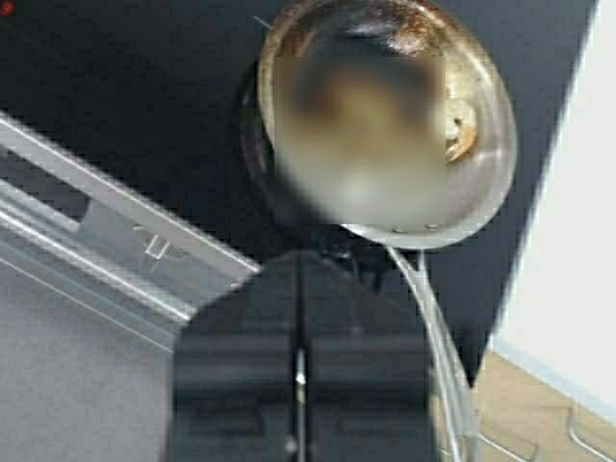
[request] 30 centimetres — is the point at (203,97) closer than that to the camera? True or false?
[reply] false
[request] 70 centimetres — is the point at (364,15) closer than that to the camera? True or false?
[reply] true
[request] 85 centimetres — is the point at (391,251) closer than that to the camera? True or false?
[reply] true
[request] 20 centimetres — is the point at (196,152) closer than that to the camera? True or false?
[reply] false
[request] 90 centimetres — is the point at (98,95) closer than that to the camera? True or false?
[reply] true
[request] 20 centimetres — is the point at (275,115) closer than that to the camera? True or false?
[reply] false
